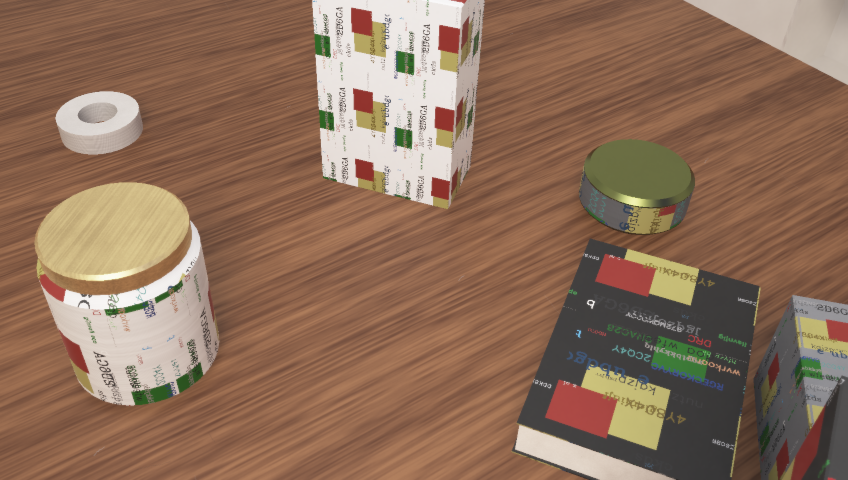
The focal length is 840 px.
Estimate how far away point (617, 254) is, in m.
0.581
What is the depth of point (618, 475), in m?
0.470
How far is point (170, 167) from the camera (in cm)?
68.4
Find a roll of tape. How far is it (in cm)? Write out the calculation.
Location: (99, 110)
Endpoints: (60, 132), (139, 112)
Size in pixels = sqrt((139 - 60)**2 + (132 - 112)**2) = 81 px
Actual size ~ 6.5 cm
Distance from the camera = focal length * actual size / size in pixels = 840 * 6.5 / 81 = 67.4 cm
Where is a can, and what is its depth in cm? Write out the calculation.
Location: (636, 187)
Endpoints: (582, 176), (690, 198)
Size in pixels = sqrt((690 - 582)**2 + (198 - 176)**2) = 110 px
Actual size ~ 8.1 cm
Distance from the camera = focal length * actual size / size in pixels = 840 * 8.1 / 110 = 61.9 cm
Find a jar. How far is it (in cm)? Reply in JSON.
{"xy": [128, 292], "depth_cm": 44.8}
